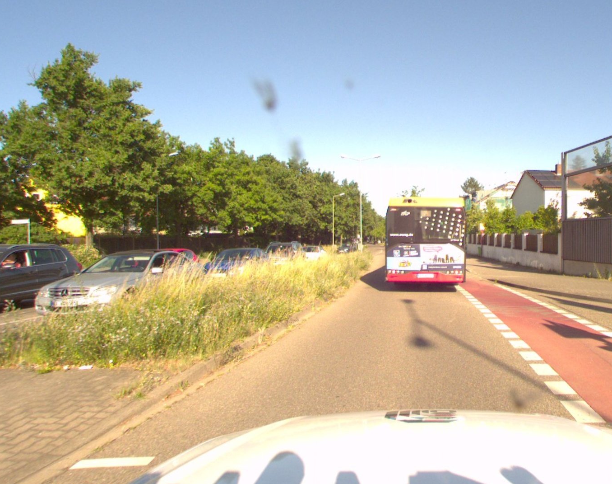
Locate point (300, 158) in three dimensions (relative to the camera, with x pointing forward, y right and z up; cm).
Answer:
(7926, -21, 1432)

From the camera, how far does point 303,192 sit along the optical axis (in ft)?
217

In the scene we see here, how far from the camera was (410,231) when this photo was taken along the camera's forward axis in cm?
1300

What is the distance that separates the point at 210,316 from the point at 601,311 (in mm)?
8448

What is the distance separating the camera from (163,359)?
5.86 metres

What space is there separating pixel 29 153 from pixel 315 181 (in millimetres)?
50436

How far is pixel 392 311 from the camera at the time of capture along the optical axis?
1005 cm

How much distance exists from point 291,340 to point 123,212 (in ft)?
100.0

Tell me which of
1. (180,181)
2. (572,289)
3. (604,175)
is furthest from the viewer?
(180,181)

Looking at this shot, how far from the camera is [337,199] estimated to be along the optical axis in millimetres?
74071

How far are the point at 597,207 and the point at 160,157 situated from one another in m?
28.1

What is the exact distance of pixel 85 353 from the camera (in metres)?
5.89

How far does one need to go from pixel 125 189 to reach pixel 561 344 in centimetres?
2859

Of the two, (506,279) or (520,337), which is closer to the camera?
(520,337)

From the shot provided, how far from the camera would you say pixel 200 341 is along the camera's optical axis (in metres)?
6.01

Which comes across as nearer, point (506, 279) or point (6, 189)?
point (506, 279)

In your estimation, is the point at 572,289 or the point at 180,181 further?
the point at 180,181

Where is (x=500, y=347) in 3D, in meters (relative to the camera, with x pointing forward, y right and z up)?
(6.11, 2.93, -1.58)

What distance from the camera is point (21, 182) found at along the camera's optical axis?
31.0 metres

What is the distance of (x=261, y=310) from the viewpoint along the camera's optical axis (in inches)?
298

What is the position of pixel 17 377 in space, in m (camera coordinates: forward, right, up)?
(5.91, -3.11, -1.51)

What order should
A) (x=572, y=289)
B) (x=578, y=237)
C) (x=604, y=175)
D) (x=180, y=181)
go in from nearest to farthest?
(x=572, y=289), (x=604, y=175), (x=578, y=237), (x=180, y=181)

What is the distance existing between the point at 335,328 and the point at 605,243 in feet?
41.4
